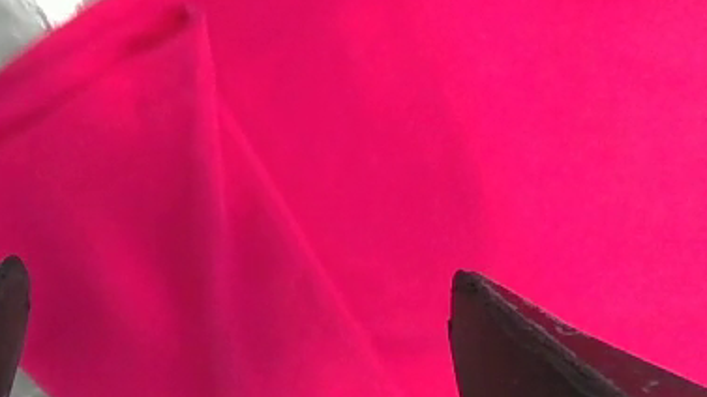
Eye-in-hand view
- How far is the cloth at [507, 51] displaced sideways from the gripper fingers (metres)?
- 0.09 m right
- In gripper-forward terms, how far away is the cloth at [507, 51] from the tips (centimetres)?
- 13 cm
